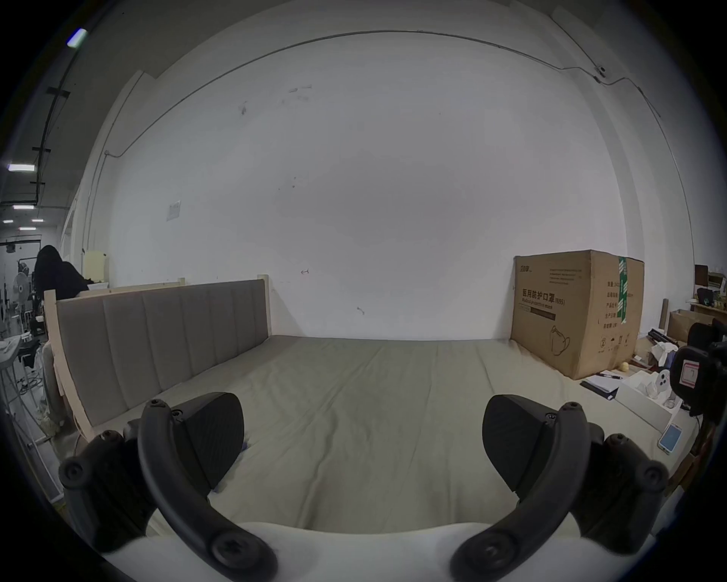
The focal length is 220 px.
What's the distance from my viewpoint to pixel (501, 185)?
~104.0 centimetres
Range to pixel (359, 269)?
~120.7 centimetres
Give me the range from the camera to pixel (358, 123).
~112.1 centimetres
